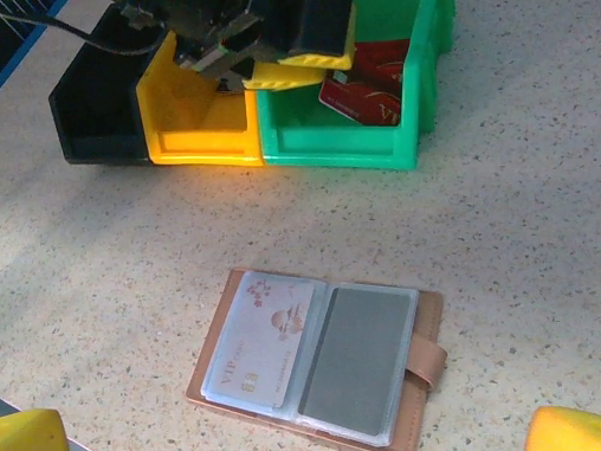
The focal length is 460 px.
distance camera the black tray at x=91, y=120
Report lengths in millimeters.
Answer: 489 mm
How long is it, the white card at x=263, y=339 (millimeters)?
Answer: 94 mm
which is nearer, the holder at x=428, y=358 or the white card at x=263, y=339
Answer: The holder
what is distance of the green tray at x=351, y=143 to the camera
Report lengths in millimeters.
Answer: 331 mm
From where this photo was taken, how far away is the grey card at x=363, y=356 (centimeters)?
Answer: 28.0 cm
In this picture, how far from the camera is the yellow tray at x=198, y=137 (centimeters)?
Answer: 39.1 cm
